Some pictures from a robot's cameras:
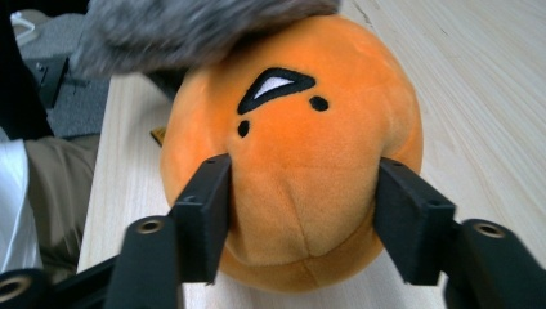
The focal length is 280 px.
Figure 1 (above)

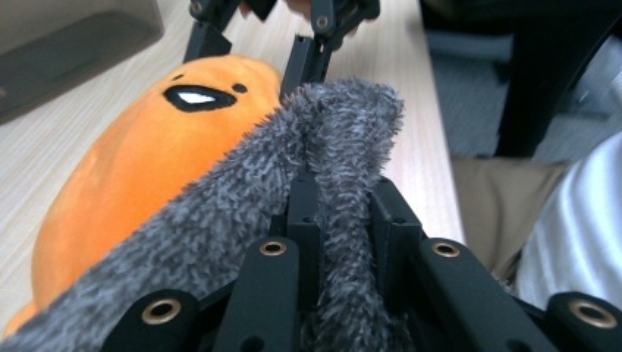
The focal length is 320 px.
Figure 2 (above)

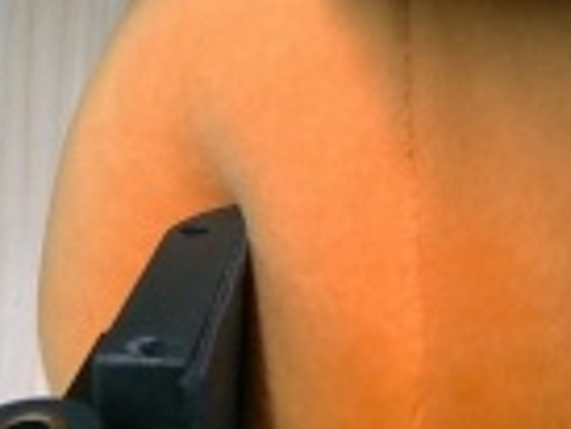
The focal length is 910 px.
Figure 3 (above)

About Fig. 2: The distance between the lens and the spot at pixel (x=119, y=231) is 85 mm.
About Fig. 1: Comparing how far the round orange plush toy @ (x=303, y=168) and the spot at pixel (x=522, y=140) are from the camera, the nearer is the round orange plush toy @ (x=303, y=168).
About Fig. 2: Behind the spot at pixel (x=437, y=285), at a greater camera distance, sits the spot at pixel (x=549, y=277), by 182 mm.
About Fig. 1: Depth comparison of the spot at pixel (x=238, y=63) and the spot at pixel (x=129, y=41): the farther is the spot at pixel (x=129, y=41).
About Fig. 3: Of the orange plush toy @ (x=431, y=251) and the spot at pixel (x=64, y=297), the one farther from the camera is the spot at pixel (x=64, y=297).
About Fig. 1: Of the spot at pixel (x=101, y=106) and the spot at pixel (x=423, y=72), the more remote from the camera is the spot at pixel (x=101, y=106).
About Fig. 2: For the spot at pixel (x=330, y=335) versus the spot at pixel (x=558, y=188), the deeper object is the spot at pixel (x=558, y=188).
